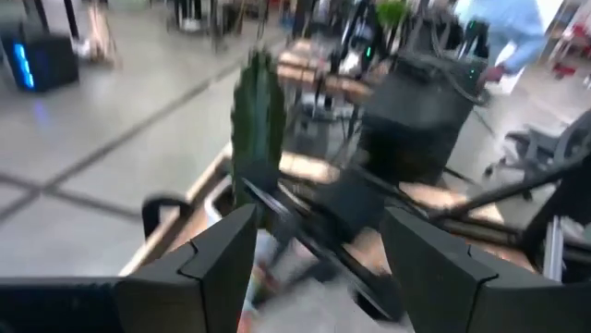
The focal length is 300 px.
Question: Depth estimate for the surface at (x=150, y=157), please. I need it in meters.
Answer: 2.272 meters

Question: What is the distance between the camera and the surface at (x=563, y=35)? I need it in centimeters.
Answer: 405.7 centimeters

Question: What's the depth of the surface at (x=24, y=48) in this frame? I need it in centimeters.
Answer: 263.9 centimeters

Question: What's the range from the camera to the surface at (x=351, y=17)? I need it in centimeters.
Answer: 185.6 centimeters

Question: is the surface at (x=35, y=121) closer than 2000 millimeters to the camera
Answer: nope

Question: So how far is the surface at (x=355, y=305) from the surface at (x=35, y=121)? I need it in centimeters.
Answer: 308.0 centimeters

